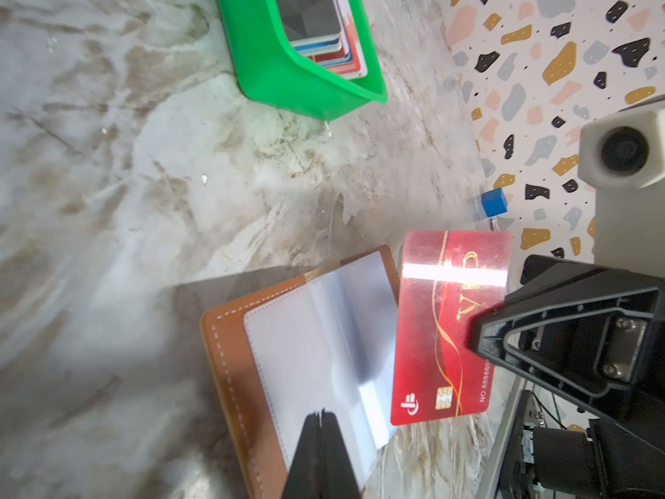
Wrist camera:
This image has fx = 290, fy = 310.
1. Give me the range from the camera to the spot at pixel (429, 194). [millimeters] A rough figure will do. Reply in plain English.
The camera is separated from the spot at pixel (429, 194) by 333 mm.
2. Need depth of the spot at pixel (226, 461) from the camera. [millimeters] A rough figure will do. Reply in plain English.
The range from the camera to the spot at pixel (226, 461) is 105 mm.
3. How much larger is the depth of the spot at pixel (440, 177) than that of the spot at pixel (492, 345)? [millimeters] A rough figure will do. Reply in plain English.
The spot at pixel (440, 177) is more remote from the camera than the spot at pixel (492, 345) by 238 mm.
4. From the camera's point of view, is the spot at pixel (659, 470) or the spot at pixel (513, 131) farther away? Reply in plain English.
Checking the spot at pixel (513, 131) against the spot at pixel (659, 470), the farther from the camera turns out to be the spot at pixel (513, 131).
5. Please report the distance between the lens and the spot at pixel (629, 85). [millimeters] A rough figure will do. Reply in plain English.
From the look of it, the spot at pixel (629, 85) is 525 mm from the camera.
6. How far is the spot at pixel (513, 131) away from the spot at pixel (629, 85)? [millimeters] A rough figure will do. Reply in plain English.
The distance of the spot at pixel (513, 131) from the spot at pixel (629, 85) is about 165 mm.
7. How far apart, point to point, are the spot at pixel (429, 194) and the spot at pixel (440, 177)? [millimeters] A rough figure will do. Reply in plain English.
The spot at pixel (429, 194) and the spot at pixel (440, 177) sit about 57 mm from each other.
